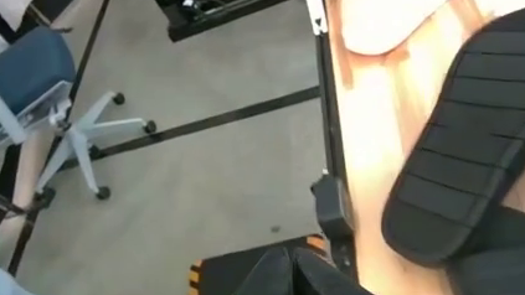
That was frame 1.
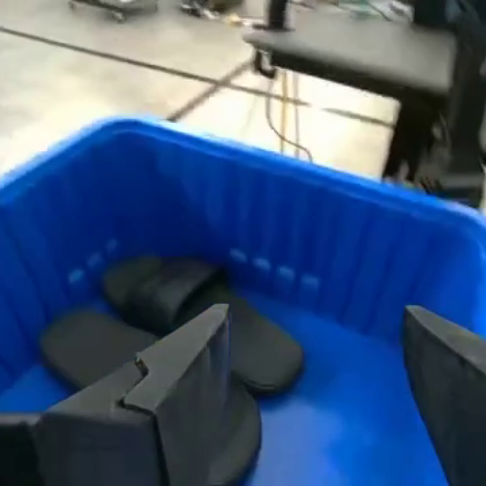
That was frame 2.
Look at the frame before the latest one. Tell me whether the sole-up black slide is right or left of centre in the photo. Right
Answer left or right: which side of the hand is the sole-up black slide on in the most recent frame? Left
